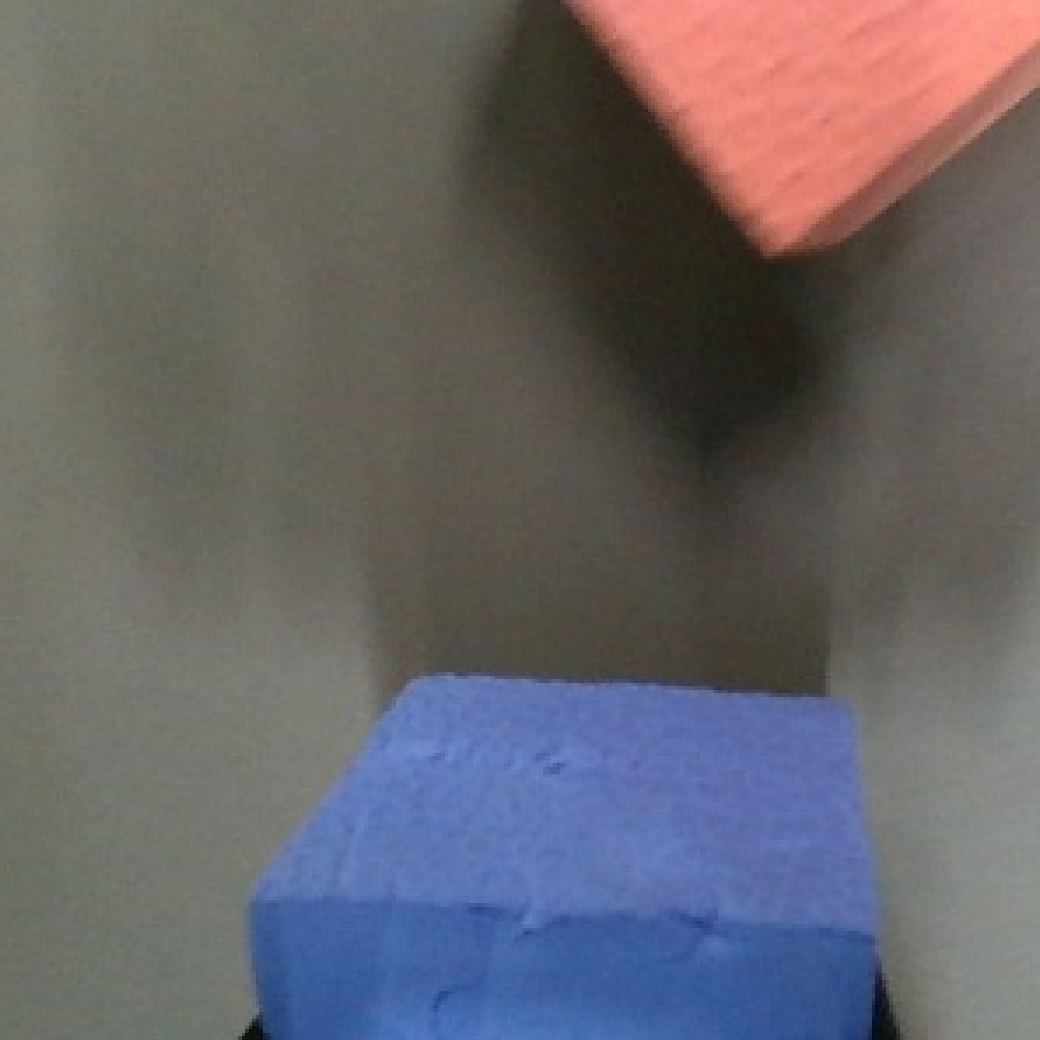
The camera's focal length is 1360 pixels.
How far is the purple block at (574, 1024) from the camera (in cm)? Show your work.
Physical span ≈ 5.7 cm
Edges: (267, 1024), (866, 1024)
Span in pixels = 866 - 267 = 599 px
Depth = focal length · physical span / span in pixels = 1360 · 5.7 / 599 = 12.9 cm
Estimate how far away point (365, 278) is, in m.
0.195
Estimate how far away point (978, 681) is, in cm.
19.0
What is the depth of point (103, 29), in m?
0.194
